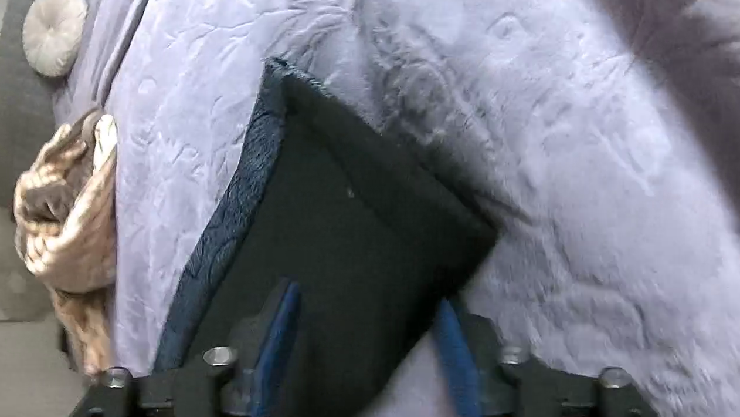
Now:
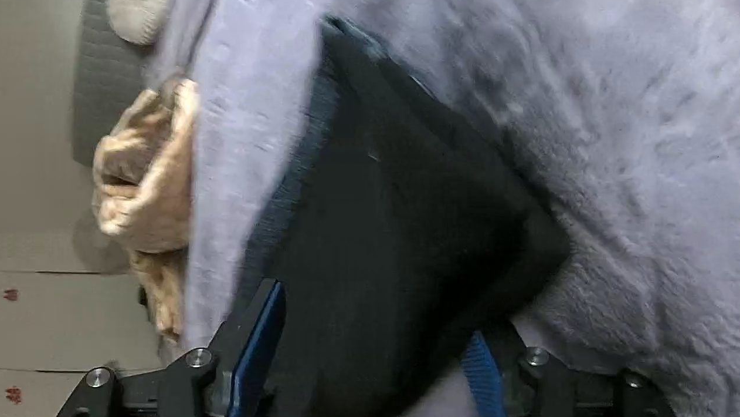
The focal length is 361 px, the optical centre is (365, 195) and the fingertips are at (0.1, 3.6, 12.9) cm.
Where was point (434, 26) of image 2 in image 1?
[361, 65]
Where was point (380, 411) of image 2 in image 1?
[350, 414]
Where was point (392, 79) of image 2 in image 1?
[349, 118]
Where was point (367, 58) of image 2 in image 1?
[322, 98]
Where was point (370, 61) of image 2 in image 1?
[325, 101]
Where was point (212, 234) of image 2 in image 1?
[143, 265]
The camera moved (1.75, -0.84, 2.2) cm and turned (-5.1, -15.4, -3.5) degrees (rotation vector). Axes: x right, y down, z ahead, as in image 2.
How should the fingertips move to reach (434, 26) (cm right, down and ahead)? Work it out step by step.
Same point in image 1: (361, 65)
Lens distortion: too large to triangulate
Depth: about 11.4 cm
Right of the camera: about 2.4 cm
Down from the camera: about -5.9 cm
Offset = (right, down, depth) - fingertips = (2.4, -5.9, 11.4) - (0.1, 3.6, 12.9) = (2.3, -9.5, -1.5) cm
Between the fingers? no
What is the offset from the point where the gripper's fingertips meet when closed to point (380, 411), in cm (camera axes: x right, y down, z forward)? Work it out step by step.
Same point in image 1: (350, 414)
Lens distortion: too large to triangulate
Depth: about 11.9 cm
Right of the camera: about 0.6 cm
Down from the camera: about 8.1 cm
Offset = (right, down, depth) - fingertips = (0.6, 8.1, 11.9) - (0.1, 3.6, 12.9) = (0.5, 4.5, -1.0) cm
Between the fingers? no
